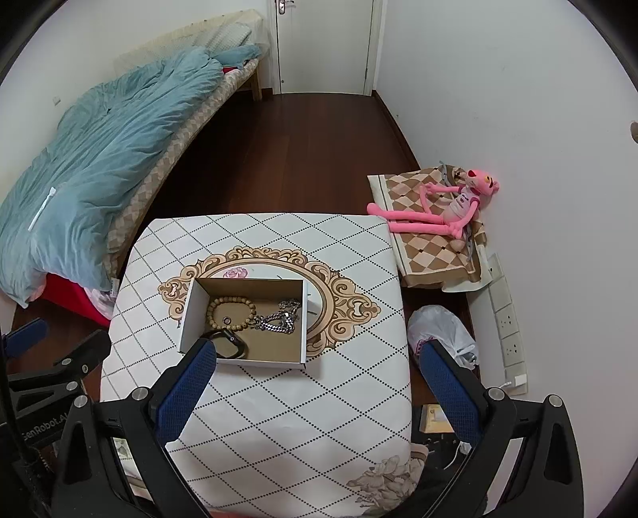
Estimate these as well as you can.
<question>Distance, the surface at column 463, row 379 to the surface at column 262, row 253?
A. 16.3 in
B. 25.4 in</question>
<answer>A</answer>
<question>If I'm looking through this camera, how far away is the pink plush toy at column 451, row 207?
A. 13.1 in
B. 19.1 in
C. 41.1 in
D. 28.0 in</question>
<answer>D</answer>
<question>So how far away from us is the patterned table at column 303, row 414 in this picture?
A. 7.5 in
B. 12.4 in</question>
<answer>B</answer>
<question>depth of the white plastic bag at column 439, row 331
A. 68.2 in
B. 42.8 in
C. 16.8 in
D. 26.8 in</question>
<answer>D</answer>
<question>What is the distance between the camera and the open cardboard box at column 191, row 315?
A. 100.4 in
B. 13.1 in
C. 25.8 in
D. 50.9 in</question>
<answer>B</answer>
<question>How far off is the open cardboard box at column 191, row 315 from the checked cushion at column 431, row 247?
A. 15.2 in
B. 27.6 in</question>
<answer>B</answer>
